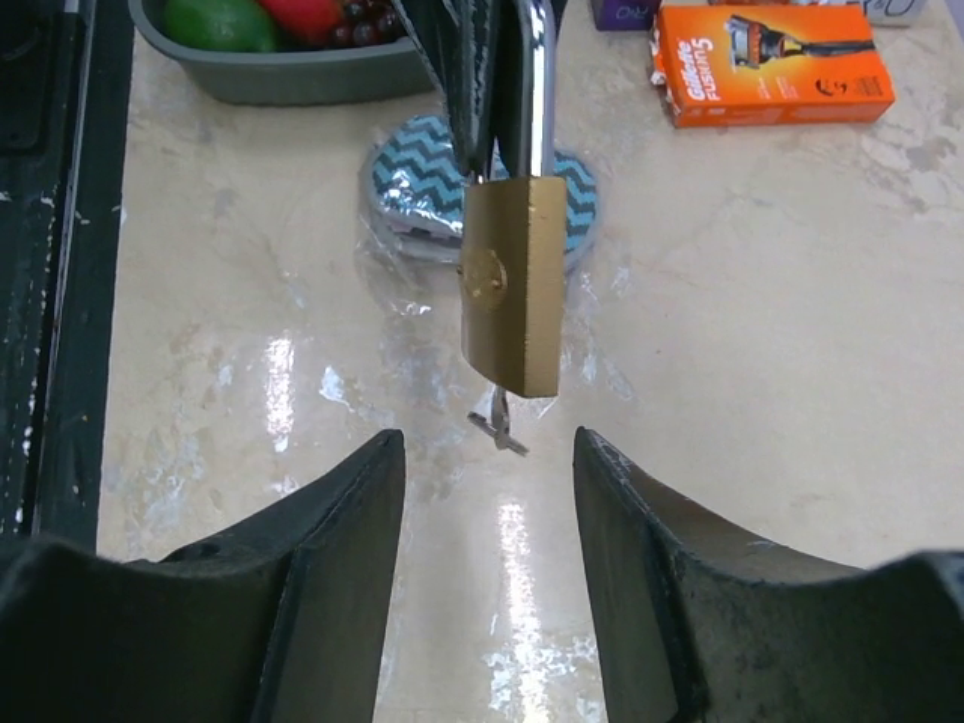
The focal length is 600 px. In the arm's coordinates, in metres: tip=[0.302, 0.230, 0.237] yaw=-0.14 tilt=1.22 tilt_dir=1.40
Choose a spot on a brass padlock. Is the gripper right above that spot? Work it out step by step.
Brass padlock: pixel (514, 232)
Going straight down, the gripper lands at: (460, 522)
Offset right in the picture ≈ 0.003 m
Offset up in the picture ≈ 0.040 m
Picture right, in the arm's axes = (cos(yaw), sin(yaw)) = (cos(-0.14), sin(-0.14)) = (0.990, -0.140)
Picture up, in the arm's axes = (-sin(yaw), cos(yaw)) = (0.140, 0.990)
Move = offset right · picture right + offset up · picture up = 0.003 · (0.990, -0.140) + 0.040 · (0.140, 0.990) = (0.009, 0.039) m
Goal = tip + move = (0.302, 0.230) + (0.009, 0.039) = (0.311, 0.269) m
Length of the move = √(0.009² + 0.039²) = 0.040 m
Lined up (within 0.02 m)? 0.040 ≥ 0.02, so no
